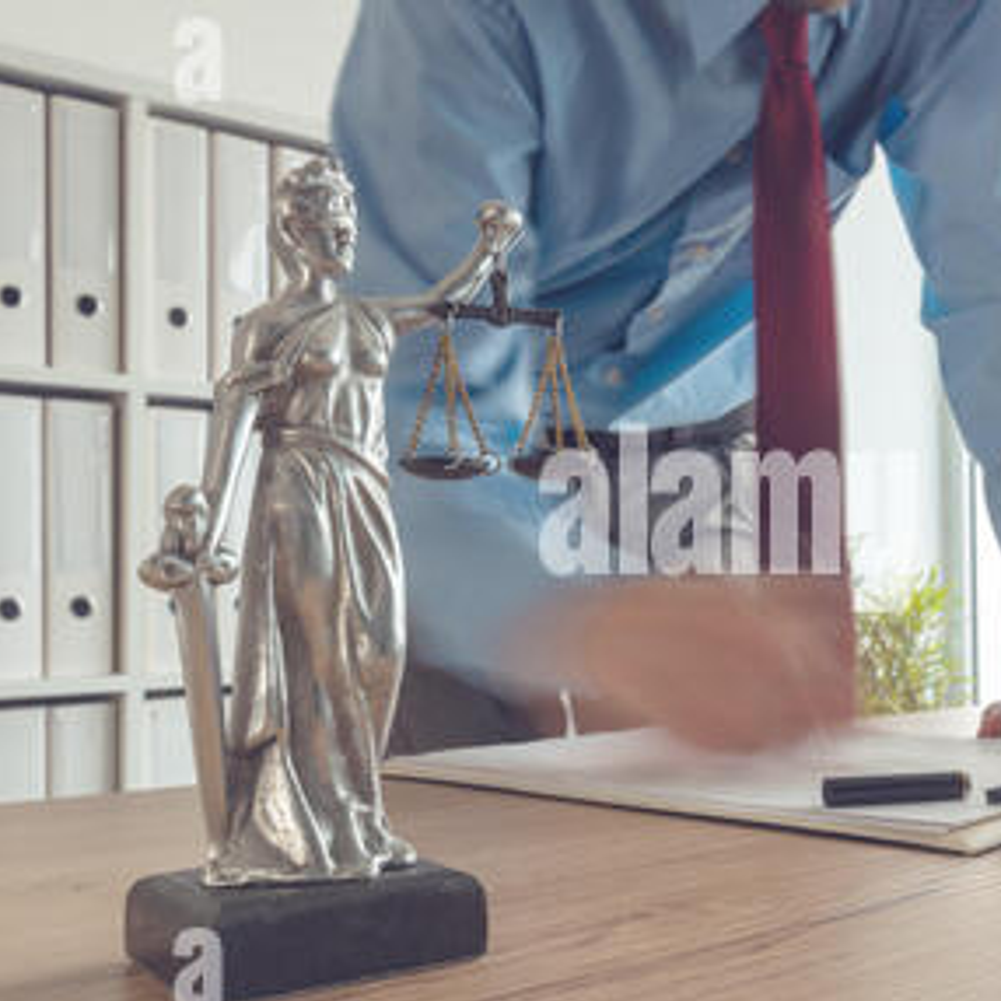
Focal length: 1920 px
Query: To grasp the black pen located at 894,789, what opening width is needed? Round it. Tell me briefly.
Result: About 1 cm.
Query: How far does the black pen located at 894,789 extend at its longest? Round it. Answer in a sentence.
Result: It's 6 cm long.
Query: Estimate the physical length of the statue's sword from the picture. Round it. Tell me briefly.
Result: 10 cm end to end.
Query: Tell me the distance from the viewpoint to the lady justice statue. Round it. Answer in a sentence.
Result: Its depth is about 56 cm.
